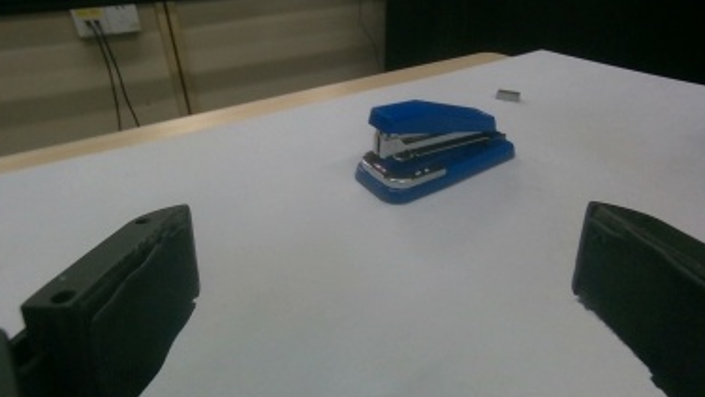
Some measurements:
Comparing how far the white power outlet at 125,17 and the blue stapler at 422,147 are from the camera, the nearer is the blue stapler.
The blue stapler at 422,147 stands 2.3 inches high.
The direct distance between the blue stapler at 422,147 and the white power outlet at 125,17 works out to 49.7 inches.
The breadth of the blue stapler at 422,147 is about 2.6 inches.
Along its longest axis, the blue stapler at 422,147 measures 4.5 inches.
